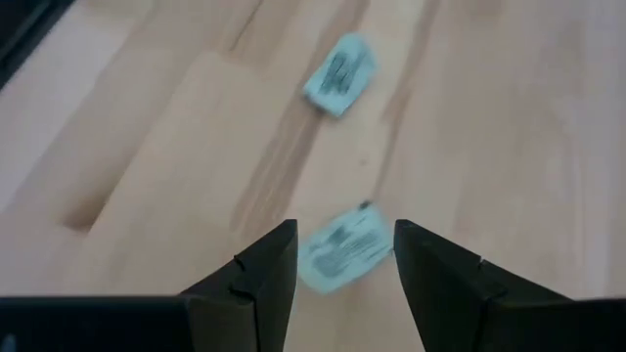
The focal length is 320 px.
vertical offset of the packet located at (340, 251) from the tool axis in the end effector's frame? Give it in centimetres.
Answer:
down 4.2 centimetres
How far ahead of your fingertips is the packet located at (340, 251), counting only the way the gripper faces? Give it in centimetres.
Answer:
5.0 centimetres
